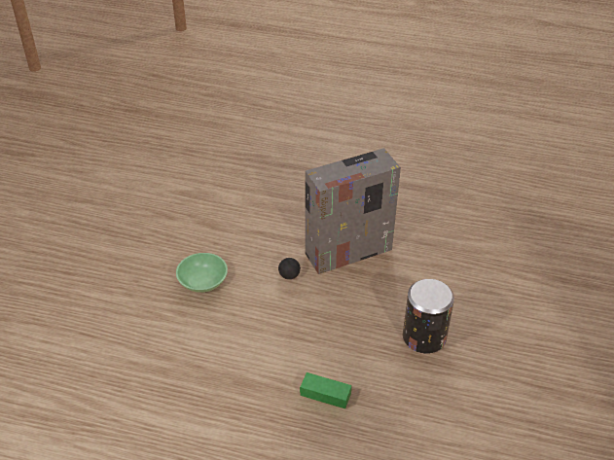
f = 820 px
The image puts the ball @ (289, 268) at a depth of 4.7 feet.
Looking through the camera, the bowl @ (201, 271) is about 4.9 feet away.
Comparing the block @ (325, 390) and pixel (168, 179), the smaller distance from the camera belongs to the block @ (325, 390).
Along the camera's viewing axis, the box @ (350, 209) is 4.6 feet out.
